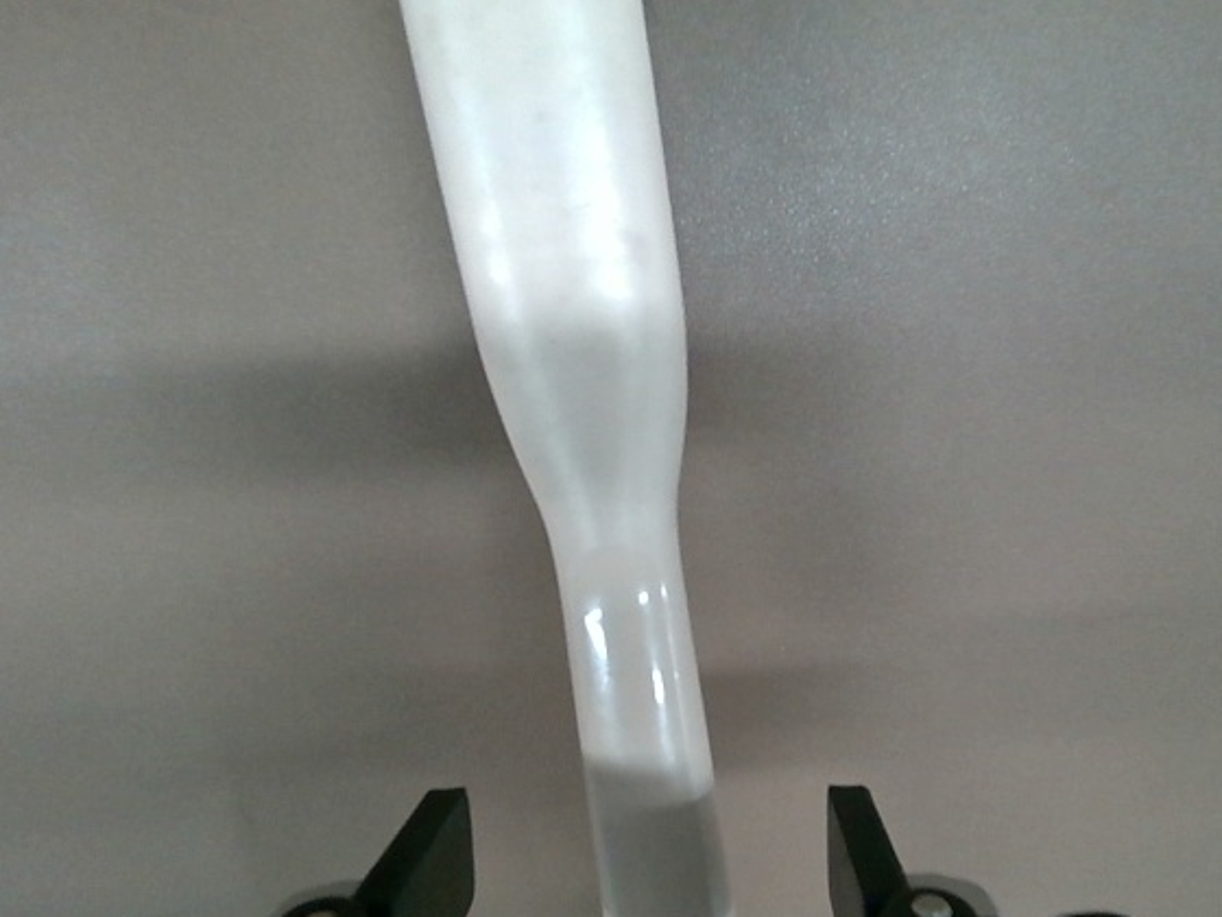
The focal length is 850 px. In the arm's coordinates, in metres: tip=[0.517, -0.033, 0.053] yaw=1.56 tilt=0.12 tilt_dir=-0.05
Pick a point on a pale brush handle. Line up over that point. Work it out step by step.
Pale brush handle: pixel (633, 732)
Going straight down, the gripper lands at: (648, 821)
Error right in the image ≈ -0.002 m
Error up in the image ≈ 0.022 m
Image right, in the arm's axes = (cos(yaw), sin(yaw)) = (cos(1.56), sin(1.56)) = (0.011, 1.000)
Image up, in the arm's axes = (-sin(yaw), cos(yaw)) = (-1.000, 0.011)
Move = error right · image right + error up · image up = -0.002 · (0.011, 1.000) + 0.022 · (-1.000, 0.011) = (-0.022, -0.002) m
New position = tip + move = (0.517, -0.033) + (-0.022, -0.002) = (0.495, -0.035) m
Length of the move = √((-0.022)² + (-0.002)²) = 0.022 m
Lined up before moving (within 0.02 m)? 0.022 ≥ 0.02, so no
